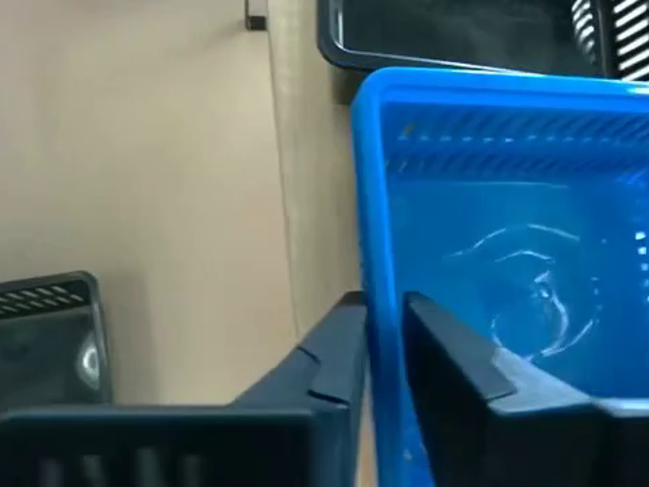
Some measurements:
L/R of the blue basket seen at (557, 286) w.r.t. gripper - Right.
TCP approach distance the blue basket seen at (557, 286) - 6.2 cm.
